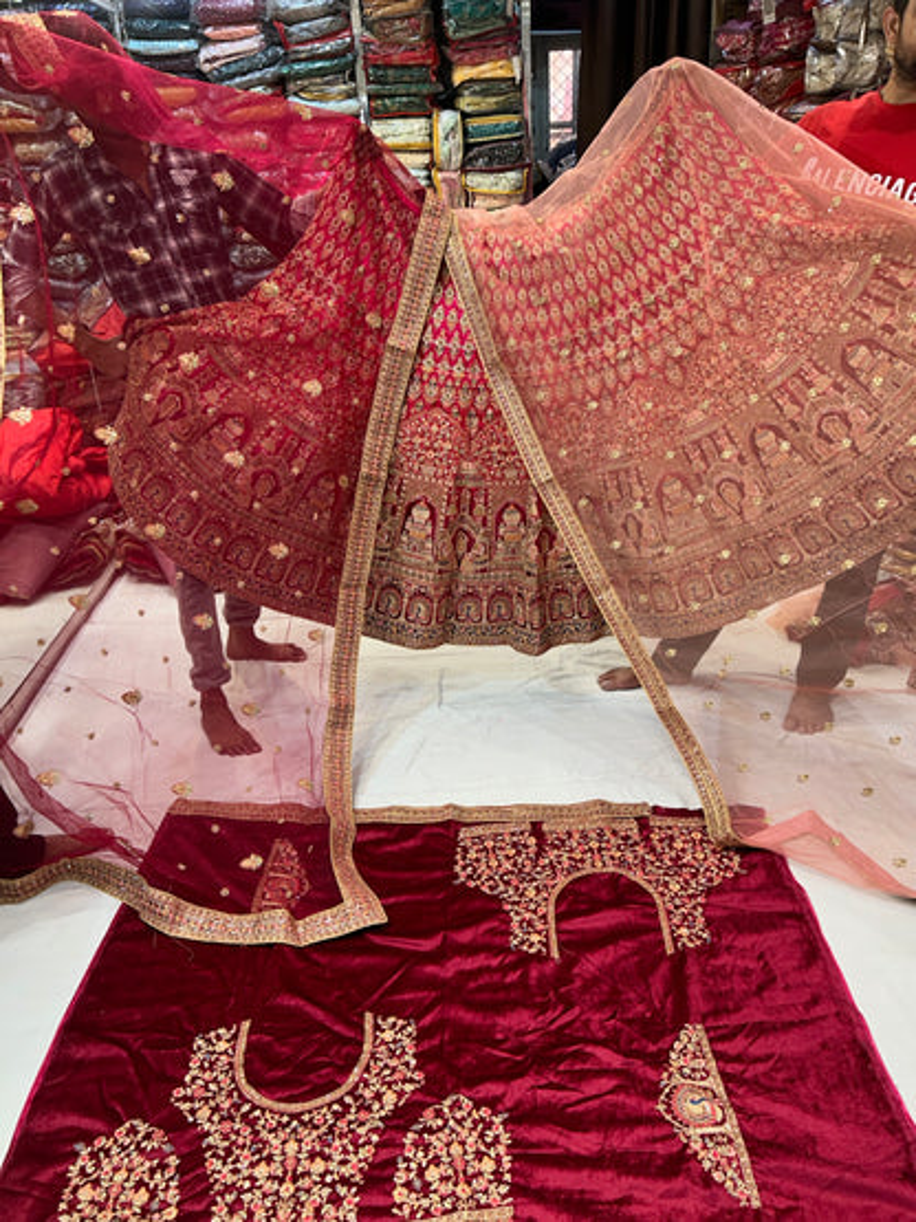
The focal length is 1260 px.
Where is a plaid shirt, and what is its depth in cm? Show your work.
Pixel: (153, 225)
Edges: (14, 225), (293, 230)
Apparent size = sqrt((293 - 14)**2 + (230 - 225)**2) = 279 px
Actual size ~ 61.4 cm
Depth = focal length * actual size / apparent size = 1260 * 61.4 / 279 = 277.3 cm
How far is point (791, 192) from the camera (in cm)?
286.3
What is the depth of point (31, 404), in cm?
269.4
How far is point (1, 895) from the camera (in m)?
3.002
